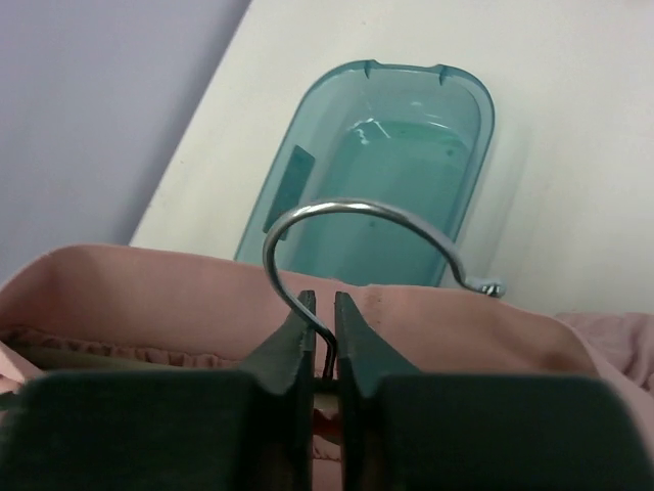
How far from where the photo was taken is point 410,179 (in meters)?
0.53

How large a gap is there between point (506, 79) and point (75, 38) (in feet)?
1.98

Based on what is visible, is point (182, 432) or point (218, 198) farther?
point (218, 198)

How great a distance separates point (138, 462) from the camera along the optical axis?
0.03 m

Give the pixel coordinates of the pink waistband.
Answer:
(153, 297)

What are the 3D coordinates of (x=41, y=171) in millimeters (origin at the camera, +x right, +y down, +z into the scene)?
(-438, -119, 598)

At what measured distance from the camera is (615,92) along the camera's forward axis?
450mm

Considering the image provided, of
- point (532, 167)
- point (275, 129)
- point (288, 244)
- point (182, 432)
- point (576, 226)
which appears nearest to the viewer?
point (182, 432)

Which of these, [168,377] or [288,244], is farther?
[288,244]

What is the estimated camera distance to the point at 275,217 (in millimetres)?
535

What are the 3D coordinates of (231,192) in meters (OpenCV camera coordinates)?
(-0.164, -0.093, 0.656)

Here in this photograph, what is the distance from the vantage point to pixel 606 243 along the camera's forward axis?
416mm

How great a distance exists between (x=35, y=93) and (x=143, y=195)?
0.23m

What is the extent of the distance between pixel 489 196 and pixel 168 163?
57.7 cm

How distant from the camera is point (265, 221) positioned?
522mm

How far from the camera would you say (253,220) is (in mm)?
519

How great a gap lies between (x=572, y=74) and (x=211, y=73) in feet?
2.02

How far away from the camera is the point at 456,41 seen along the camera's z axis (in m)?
0.55
